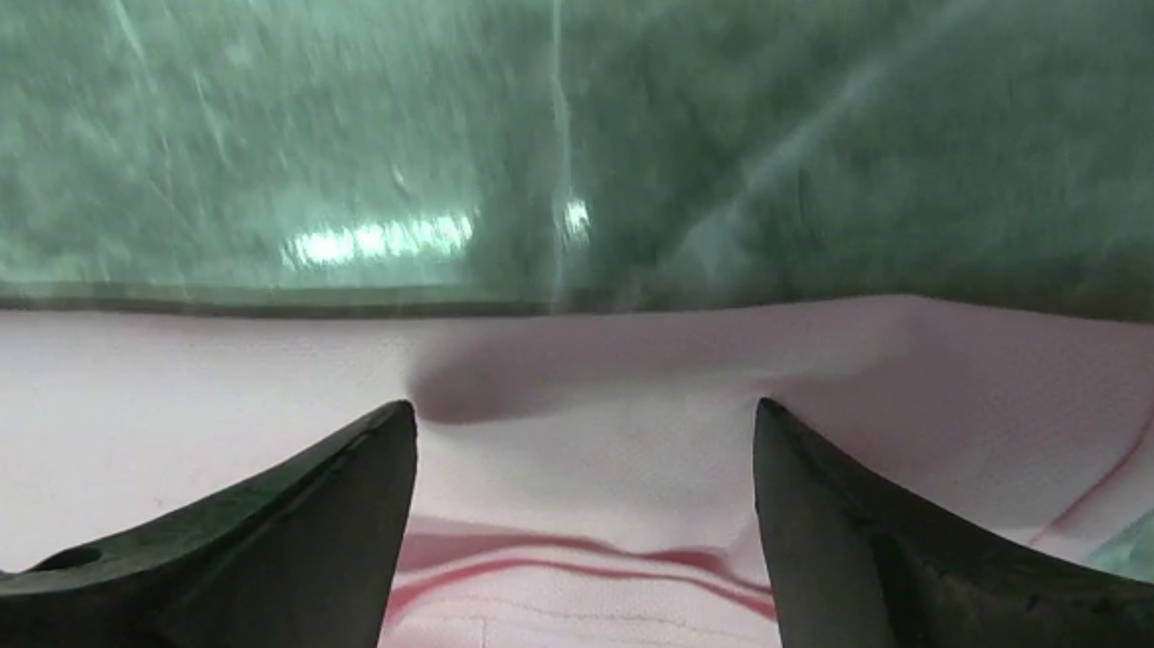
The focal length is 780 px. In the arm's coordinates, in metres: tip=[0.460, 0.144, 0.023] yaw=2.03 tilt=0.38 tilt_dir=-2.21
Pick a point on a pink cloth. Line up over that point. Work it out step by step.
Pink cloth: pixel (581, 605)
Where the gripper would land: (587, 402)
Offset right in the image ≈ -0.002 m
Offset up in the image ≈ -0.061 m
Image right, in the arm's axes = (cos(yaw), sin(yaw)) = (cos(2.03), sin(2.03)) = (-0.443, 0.896)
Image up, in the arm's axes = (-sin(yaw), cos(yaw)) = (-0.896, -0.443)
Move = offset right × image right + offset up × image up = -0.002 × (-0.443, 0.896) + (-0.061) × (-0.896, -0.443) = (0.056, 0.025) m
Goal = tip + move = (0.460, 0.144) + (0.056, 0.025) = (0.516, 0.169) m
Distance to move = √(0.056² + 0.025²) = 0.061 m
Lined up to begin with (within 0.02 m)? 0.061 ≥ 0.02, so no
